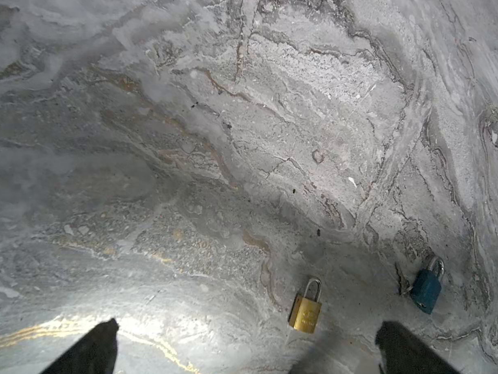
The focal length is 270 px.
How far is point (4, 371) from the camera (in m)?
0.140
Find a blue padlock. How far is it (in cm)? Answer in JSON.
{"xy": [426, 289], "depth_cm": 31.3}
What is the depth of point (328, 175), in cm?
25.2
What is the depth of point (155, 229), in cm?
17.6
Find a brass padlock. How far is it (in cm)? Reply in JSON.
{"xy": [306, 308], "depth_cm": 22.8}
